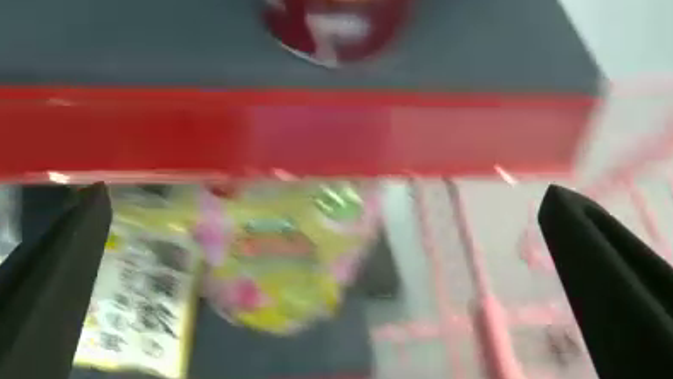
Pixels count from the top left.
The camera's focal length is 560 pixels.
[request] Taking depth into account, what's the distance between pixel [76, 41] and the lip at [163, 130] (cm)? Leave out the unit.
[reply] 5.1
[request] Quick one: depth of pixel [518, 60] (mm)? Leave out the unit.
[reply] 268
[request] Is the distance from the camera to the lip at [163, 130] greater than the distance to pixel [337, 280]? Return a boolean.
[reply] False
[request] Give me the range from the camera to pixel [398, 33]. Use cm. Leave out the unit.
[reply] 24.8
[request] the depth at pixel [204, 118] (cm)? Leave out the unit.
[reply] 23.1
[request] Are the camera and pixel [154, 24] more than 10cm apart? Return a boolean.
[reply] True
